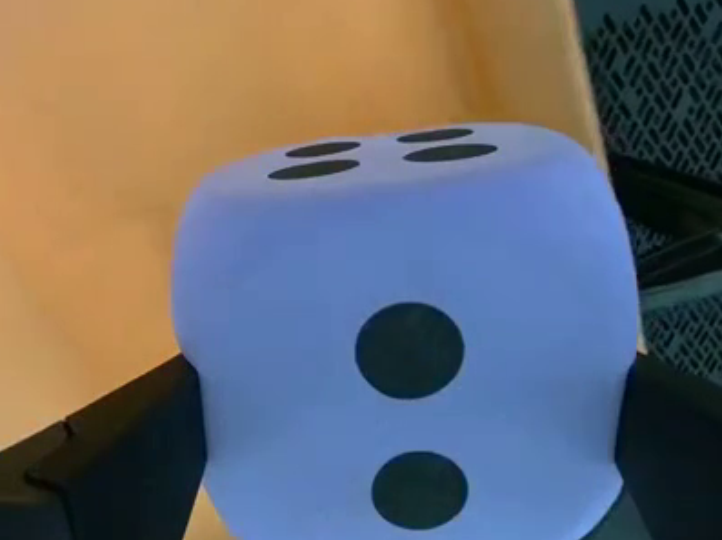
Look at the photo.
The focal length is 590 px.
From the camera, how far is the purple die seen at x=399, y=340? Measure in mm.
About 90 mm
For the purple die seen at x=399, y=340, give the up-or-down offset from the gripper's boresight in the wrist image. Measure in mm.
Up by 14 mm
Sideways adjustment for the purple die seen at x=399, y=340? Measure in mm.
Left by 3 mm
